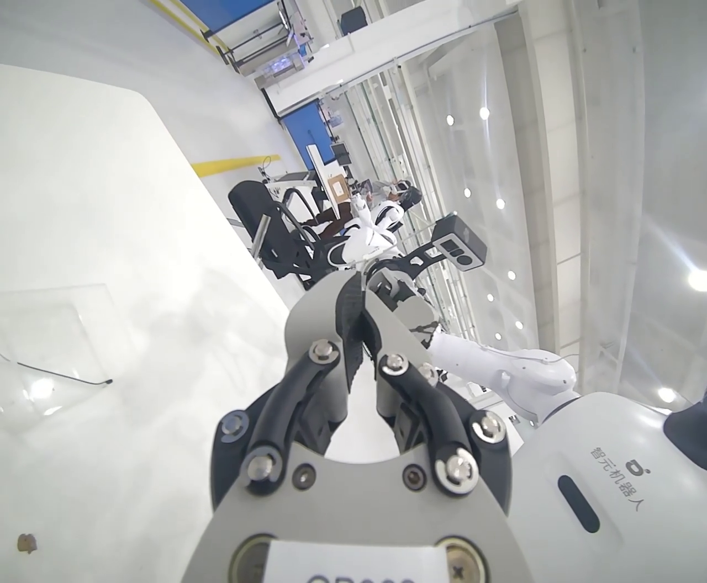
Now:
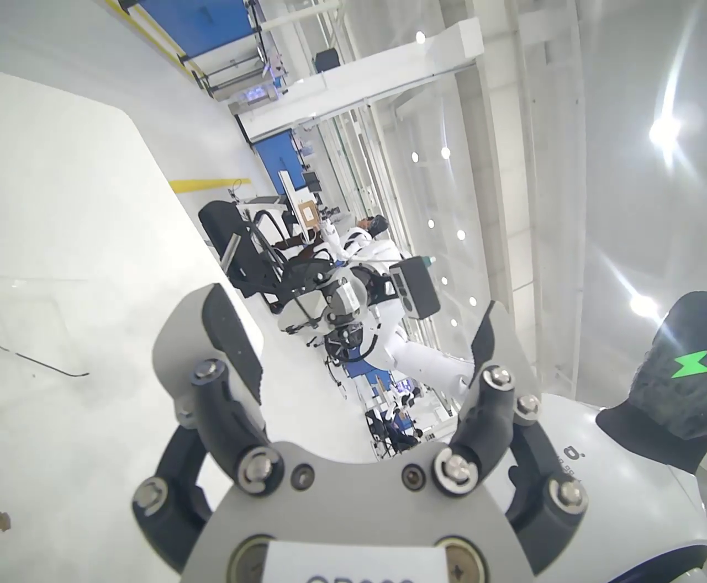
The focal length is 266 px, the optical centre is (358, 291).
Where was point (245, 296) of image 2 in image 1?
[278, 277]
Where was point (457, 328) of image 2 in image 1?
[494, 303]
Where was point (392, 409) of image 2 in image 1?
hidden
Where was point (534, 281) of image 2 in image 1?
[582, 253]
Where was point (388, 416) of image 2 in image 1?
hidden
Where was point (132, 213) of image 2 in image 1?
[154, 204]
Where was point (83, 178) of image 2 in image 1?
[99, 172]
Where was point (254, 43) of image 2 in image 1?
[276, 10]
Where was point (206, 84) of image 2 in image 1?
[231, 59]
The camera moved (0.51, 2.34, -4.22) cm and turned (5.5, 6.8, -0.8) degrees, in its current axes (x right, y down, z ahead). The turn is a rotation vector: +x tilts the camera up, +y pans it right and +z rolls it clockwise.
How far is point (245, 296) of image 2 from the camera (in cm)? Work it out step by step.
In image 1: (278, 277)
Lens distortion: small
Corrected for the turn = (278, 277) rotated by (-5.5, -6.8, 0.8) degrees = (242, 301)
Disparity in y = 301 − 296 = 5 px, too small to triangulate
Depth by eye ≈ 130.3 cm
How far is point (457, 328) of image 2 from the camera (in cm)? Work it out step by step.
In image 1: (494, 303)
Lens distortion: small
Corrected for the turn = (494, 303) rotated by (-5.5, -6.8, 0.8) degrees = (457, 329)
Disparity in y = 329 − 328 = 1 px, too small to triangulate
Depth by eye ≈ 638.5 cm
